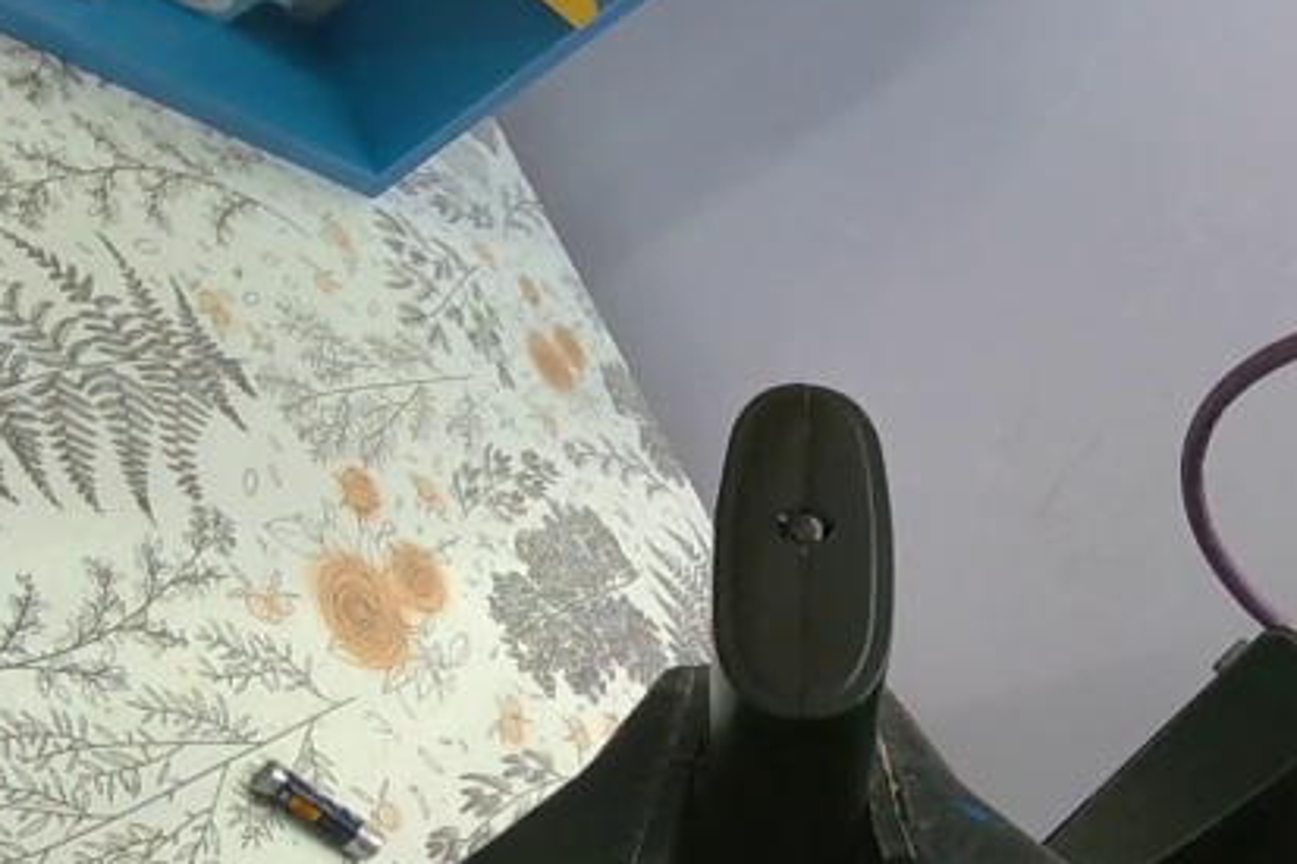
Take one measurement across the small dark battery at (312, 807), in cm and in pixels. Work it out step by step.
Actual size: about 4.3 cm
Endpoints: (255, 771), (377, 848)
Size in the image = sqrt((377 - 255)^2 + (848 - 771)^2) = 144 px
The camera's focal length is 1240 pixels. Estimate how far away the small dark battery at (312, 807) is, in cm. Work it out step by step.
Distance from the camera = focal length * actual size / size in the image = 1240 * 4.3 / 144 = 37.0 cm
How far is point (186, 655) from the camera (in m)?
0.346
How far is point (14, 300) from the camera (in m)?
0.352
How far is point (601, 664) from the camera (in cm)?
56.2
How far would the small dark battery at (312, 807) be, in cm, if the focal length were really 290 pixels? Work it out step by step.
Distance from the camera = focal length * actual size / size in the image = 290 * 4.3 / 144 = 8.7 cm
